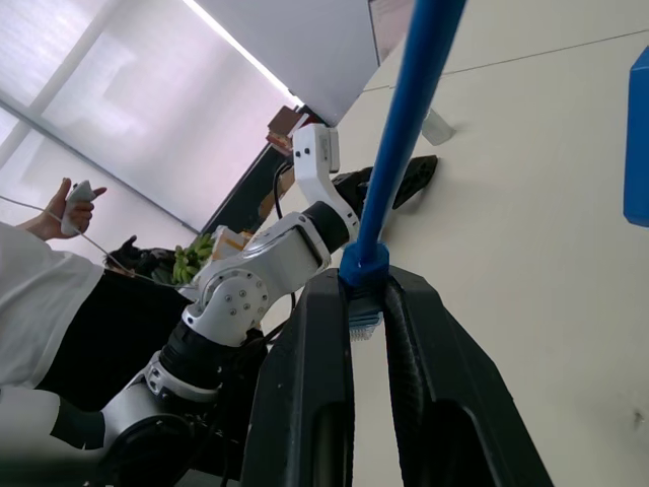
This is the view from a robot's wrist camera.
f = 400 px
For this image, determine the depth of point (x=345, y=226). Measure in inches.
Around 11.9 in.
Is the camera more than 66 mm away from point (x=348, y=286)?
Yep.
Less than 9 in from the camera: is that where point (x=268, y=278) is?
Nope.
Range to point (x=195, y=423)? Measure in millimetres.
Around 292 mm.
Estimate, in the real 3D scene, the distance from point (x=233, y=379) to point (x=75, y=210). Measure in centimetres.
Around 79.2 cm.
